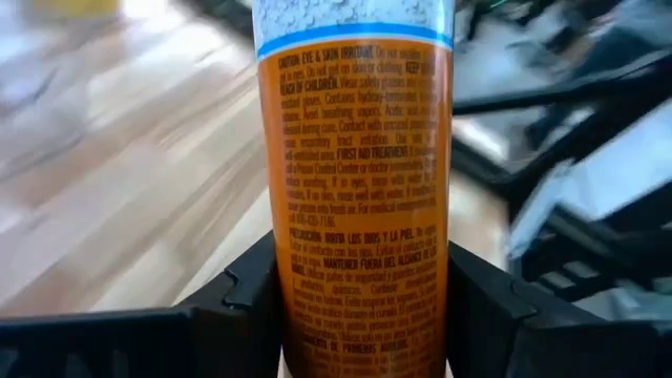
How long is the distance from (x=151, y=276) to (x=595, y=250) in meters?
0.712

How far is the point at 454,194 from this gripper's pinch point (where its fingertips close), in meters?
0.482

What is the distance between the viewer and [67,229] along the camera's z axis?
28.1cm

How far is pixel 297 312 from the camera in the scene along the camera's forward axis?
0.076 metres

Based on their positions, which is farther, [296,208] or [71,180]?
[71,180]

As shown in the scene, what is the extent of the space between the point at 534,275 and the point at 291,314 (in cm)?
74.8

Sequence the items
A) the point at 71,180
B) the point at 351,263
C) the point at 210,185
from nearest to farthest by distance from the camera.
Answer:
the point at 351,263 < the point at 71,180 < the point at 210,185

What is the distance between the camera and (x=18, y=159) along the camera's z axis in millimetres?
299

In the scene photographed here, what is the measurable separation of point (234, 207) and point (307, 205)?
311mm

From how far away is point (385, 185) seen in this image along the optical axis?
6.8cm

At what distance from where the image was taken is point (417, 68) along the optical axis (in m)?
0.067

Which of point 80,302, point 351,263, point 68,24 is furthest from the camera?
point 68,24

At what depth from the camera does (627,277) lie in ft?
2.074

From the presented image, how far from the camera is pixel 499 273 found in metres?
0.077

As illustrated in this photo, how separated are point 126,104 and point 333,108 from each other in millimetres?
415

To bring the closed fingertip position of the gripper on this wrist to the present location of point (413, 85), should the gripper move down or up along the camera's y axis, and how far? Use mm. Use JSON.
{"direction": "up", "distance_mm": 40}

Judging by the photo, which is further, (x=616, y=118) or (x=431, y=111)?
(x=616, y=118)

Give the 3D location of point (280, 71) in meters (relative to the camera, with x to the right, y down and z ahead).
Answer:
(-0.012, -0.025, 0.070)

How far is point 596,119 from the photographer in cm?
46.8

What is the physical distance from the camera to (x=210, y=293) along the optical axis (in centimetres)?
6.6

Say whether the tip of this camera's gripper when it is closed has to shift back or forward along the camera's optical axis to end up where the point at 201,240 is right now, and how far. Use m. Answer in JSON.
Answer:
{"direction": "forward", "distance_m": 0.214}

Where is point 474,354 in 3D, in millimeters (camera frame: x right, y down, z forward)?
(30, 36, 74)

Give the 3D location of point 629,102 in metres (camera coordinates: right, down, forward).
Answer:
(0.374, -0.115, 0.433)

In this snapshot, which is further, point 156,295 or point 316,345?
point 156,295

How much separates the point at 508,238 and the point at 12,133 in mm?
634

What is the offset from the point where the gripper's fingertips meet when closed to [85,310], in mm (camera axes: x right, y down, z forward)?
(-200, 70, 142)

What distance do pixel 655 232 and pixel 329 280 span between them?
2.569 ft
